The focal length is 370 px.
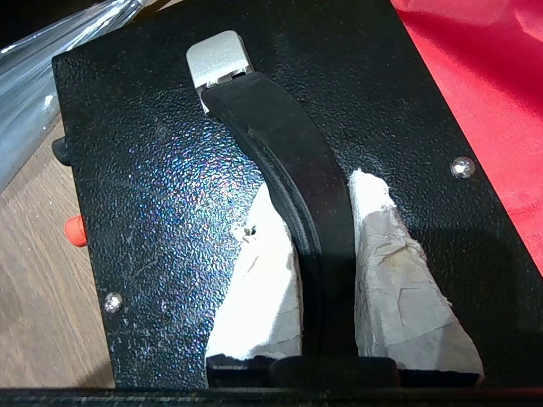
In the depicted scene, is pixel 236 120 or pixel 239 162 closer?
pixel 236 120

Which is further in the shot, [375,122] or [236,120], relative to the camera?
[375,122]

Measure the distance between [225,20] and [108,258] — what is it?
124 millimetres

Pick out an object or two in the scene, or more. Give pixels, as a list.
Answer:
- silver end bracket (216,57)

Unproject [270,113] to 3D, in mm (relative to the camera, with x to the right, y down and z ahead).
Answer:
(0, -28, 115)

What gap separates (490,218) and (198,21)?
0.161m

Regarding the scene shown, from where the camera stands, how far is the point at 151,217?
0.540 ft

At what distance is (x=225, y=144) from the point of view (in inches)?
6.52

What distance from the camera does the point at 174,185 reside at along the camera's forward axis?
0.166 metres

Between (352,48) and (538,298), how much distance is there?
12.9cm

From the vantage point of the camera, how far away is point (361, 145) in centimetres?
15.6

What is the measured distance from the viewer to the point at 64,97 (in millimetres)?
189

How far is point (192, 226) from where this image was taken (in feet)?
0.525

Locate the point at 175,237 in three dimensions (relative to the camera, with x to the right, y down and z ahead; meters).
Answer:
(-0.041, 0.015, 0.160)

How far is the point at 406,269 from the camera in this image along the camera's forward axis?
3.37 inches

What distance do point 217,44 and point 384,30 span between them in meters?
0.077

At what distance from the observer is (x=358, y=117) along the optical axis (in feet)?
0.521

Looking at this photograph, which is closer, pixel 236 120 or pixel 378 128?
pixel 236 120
